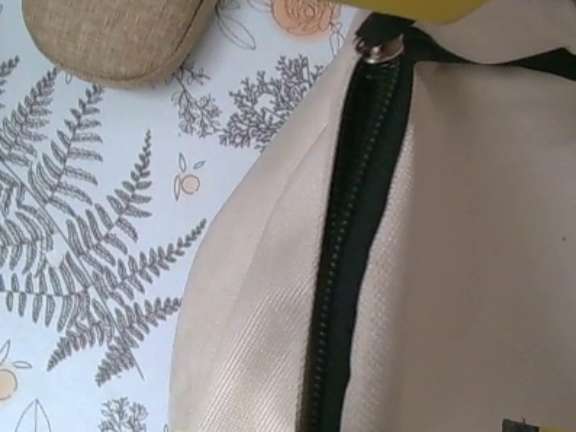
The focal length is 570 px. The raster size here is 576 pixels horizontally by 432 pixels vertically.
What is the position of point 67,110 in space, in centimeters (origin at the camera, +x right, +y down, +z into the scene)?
(-8.7, -4.2, 24.0)

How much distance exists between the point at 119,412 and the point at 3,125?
122 mm

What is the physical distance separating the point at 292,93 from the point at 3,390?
15.6 centimetres

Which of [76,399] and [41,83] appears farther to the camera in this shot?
[41,83]

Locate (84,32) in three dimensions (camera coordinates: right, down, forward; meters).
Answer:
(-0.072, -0.066, 0.215)

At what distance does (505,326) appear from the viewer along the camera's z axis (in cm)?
18.9

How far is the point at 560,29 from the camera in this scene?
0.683 feet

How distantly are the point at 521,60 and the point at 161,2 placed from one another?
0.444ft

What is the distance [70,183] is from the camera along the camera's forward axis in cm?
23.2

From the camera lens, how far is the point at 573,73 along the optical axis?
0.680 ft

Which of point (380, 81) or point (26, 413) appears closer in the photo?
point (380, 81)

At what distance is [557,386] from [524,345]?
0.018 meters

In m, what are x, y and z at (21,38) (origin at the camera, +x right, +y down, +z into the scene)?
(-0.109, -0.073, 0.248)

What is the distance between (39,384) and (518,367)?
172 mm

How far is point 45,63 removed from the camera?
0.245 metres

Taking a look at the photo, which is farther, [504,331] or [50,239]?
[50,239]

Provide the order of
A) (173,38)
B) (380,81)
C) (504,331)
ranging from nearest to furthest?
(380,81) < (504,331) < (173,38)

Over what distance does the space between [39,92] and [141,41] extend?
0.055 metres

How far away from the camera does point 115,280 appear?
222 mm

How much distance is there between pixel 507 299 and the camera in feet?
0.630

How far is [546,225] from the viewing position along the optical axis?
198 millimetres

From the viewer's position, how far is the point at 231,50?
24.3 centimetres

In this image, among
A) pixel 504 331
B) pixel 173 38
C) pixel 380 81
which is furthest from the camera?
pixel 173 38
